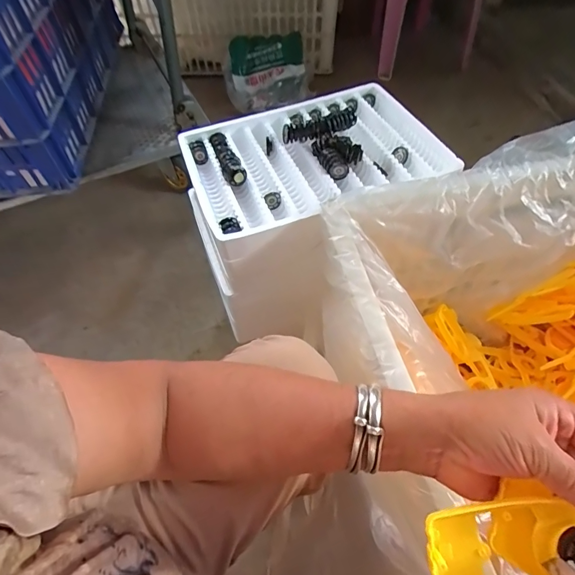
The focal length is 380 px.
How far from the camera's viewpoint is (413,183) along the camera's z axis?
469 mm

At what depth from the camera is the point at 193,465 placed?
0.28m

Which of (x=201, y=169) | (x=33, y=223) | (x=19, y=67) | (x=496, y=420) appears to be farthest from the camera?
(x=33, y=223)

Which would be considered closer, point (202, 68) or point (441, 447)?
point (441, 447)

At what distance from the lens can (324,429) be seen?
0.25 meters

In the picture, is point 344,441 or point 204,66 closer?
point 344,441

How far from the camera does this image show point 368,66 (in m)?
1.37

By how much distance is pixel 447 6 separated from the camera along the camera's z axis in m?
1.41

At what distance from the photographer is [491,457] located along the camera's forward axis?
211mm

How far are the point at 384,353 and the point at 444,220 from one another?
20.4 cm

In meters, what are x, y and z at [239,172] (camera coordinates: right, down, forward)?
(-0.064, -0.152, 0.507)

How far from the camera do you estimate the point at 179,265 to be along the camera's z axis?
3.107ft

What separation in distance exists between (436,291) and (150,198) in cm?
82.0

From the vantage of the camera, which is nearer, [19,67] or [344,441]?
[344,441]

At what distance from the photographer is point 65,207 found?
107.3 cm

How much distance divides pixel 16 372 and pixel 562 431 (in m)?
0.30

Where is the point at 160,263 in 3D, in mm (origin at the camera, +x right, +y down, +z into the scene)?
(-318, -60, 960)

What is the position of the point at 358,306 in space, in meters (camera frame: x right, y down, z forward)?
(0.070, 0.019, 0.380)

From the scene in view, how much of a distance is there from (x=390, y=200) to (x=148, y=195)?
2.698ft

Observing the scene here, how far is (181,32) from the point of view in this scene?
1.30 m

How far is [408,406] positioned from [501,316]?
22.64 inches

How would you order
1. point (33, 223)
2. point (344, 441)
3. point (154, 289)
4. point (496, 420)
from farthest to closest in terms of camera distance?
point (33, 223)
point (154, 289)
point (344, 441)
point (496, 420)
